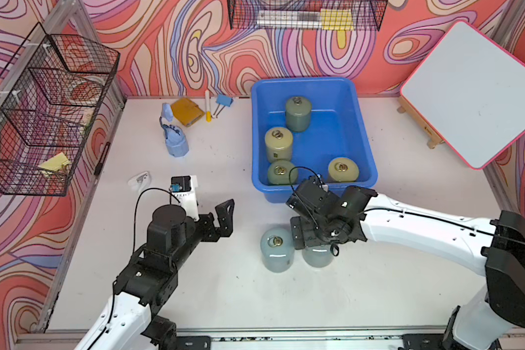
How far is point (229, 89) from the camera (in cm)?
124.3
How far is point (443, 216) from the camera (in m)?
0.510
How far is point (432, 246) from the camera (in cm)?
49.9
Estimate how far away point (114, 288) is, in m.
0.565
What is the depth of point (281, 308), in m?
0.825
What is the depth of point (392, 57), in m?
1.159
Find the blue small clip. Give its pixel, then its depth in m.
(223, 101), 1.215 m
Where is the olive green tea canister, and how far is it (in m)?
(278, 141), 1.000 m
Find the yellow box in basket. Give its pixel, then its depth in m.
(331, 19), 0.836 m
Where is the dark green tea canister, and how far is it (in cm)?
(299, 108), 108.6 cm
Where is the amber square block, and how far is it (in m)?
(187, 112), 1.168 m
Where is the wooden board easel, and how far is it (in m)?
(434, 139), 1.068 m
